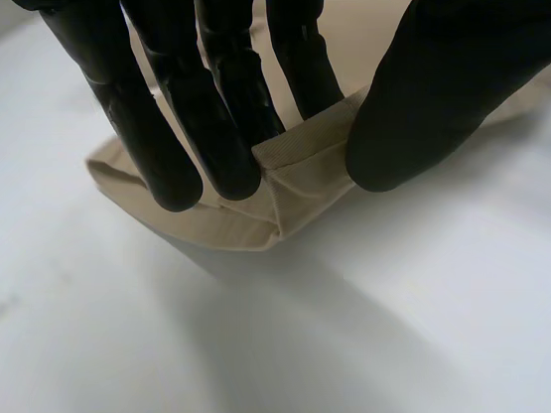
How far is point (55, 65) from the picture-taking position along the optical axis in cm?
57.7

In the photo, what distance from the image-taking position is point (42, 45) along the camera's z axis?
61.4cm

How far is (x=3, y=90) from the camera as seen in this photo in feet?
1.86

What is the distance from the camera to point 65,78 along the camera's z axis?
1.822 feet

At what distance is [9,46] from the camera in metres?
0.64
